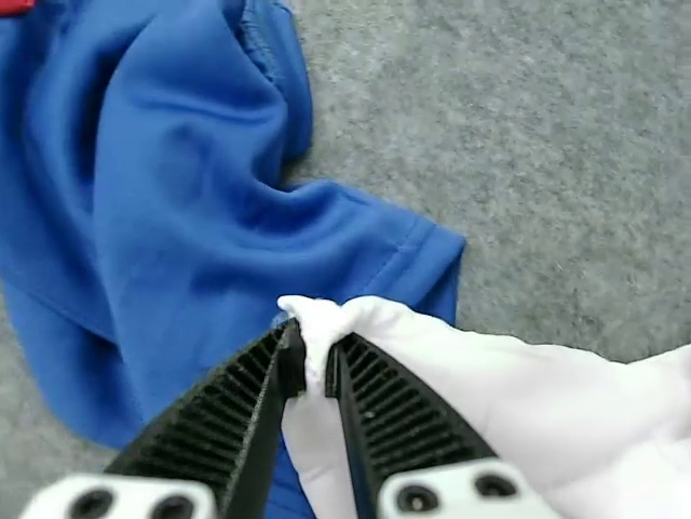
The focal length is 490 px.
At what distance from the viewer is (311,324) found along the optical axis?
131mm

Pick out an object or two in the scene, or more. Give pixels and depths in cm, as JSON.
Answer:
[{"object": "blue shirt", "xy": [162, 184], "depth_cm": 14.2}, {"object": "white shirt", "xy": [474, 380], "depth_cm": 14.9}]

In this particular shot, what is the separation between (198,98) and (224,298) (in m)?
0.06

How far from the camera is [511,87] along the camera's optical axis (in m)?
0.21

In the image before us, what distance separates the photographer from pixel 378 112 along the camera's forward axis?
0.659ft

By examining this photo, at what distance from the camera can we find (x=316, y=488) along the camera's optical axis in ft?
0.47

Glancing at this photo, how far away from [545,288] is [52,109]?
18.5 cm

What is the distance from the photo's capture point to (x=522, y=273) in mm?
191

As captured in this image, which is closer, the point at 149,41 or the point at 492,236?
the point at 149,41

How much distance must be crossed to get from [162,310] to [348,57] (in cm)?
13.0

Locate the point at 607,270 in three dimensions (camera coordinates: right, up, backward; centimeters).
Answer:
(10.9, -0.7, -19.6)

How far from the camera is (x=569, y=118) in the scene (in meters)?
0.21

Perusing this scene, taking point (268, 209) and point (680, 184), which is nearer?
point (268, 209)

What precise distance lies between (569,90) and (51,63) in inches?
8.11

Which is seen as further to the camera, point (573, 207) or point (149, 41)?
point (573, 207)

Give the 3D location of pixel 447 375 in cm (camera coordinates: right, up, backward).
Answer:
(3.4, -3.6, -14.7)

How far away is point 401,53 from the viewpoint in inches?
8.28

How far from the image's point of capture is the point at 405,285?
6.27 inches
